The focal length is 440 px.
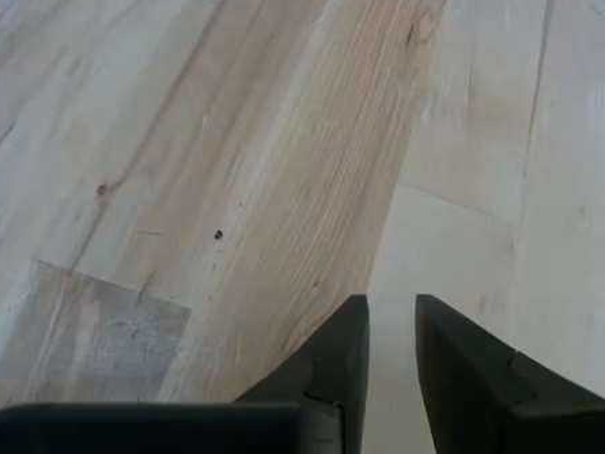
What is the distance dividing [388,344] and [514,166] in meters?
0.080

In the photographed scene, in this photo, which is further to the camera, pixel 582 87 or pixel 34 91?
pixel 582 87

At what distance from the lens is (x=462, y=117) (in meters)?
0.154

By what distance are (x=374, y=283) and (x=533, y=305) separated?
0.053 meters

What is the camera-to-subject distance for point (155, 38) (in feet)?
0.493

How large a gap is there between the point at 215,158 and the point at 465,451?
104 mm

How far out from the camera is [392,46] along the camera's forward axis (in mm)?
162

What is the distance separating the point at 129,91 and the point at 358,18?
8.5 cm

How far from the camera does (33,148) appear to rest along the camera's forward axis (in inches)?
5.19

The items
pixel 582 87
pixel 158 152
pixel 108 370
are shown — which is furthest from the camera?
pixel 582 87

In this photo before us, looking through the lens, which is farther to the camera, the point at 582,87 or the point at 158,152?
the point at 582,87

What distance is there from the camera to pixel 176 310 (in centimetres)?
12.0

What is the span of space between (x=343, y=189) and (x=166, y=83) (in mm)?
65

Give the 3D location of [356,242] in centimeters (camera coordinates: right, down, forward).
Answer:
(1.7, 0.5, 13.2)

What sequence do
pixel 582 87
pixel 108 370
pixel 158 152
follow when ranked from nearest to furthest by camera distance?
pixel 108 370 → pixel 158 152 → pixel 582 87

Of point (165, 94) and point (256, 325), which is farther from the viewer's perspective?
point (165, 94)

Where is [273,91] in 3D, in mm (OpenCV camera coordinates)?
(-9, -45, 148)

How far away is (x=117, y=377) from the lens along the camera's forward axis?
113 millimetres

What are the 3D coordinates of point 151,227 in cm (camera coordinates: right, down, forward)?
(-4.1, 0.0, 12.7)

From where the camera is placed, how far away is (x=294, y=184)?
137mm

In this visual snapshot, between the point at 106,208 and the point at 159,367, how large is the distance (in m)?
0.046

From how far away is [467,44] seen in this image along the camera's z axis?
0.551ft

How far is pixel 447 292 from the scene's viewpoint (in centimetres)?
13.0
